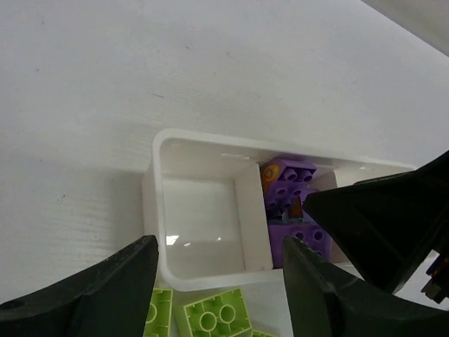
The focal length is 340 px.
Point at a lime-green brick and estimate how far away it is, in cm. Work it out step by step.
Pixel: (216, 317)
Opposite edges: (182, 331), (247, 310)
Apparent size = √((247 - 182)² + (331 - 310)²) = 68 px
Real size ≈ 4.9 cm
Depth = focal length · real size / apparent size = 340 · 4.9 / 68 = 24.5 cm
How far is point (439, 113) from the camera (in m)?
0.55
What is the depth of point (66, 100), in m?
0.24
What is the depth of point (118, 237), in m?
0.24
